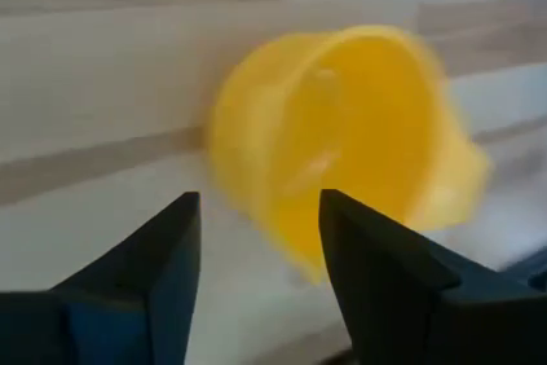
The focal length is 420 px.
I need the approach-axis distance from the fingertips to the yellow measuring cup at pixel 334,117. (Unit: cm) The yellow measuring cup at pixel 334,117 is 6.0 centimetres ahead.
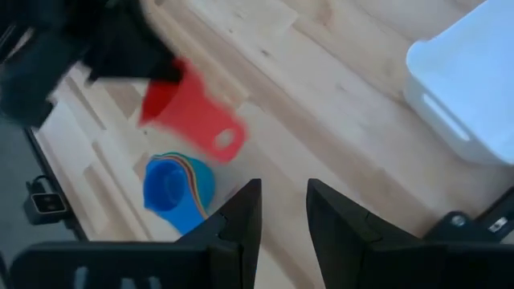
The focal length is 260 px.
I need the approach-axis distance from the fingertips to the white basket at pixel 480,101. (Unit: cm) The white basket at pixel 480,101 is 18.3 centimetres ahead.
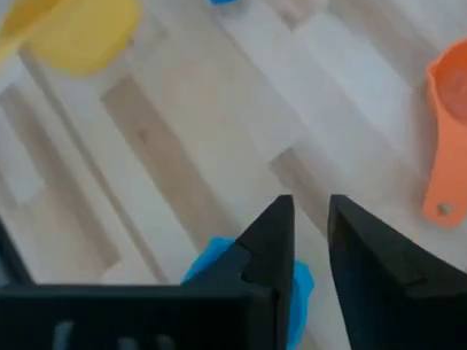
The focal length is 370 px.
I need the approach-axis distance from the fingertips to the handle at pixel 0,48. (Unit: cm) The handle at pixel 0,48 is 12.4 centimetres ahead.
